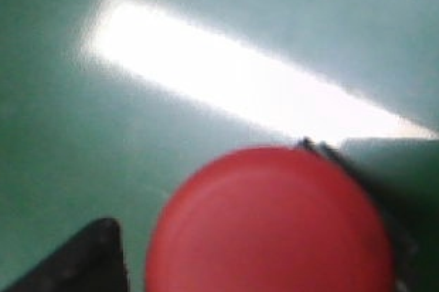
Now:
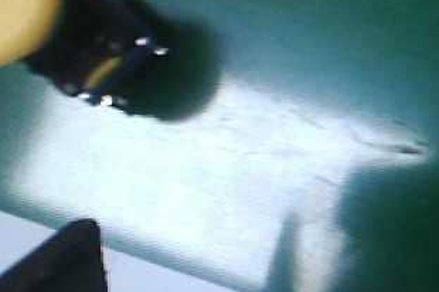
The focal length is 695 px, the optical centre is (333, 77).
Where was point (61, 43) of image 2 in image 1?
moved
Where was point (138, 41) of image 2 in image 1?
moved
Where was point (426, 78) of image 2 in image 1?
out of view
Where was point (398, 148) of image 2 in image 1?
out of view
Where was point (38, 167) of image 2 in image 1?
out of view
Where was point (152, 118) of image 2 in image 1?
hidden
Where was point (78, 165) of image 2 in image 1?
out of view
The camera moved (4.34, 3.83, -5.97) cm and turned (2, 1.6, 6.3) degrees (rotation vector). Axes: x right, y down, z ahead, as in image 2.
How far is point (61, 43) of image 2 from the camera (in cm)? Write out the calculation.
In image 1: it moved, so can't triangulate
Depth ≈ 19.3 cm
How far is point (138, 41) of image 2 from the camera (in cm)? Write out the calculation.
In image 1: it moved, so can't triangulate
Depth ≈ 20.8 cm
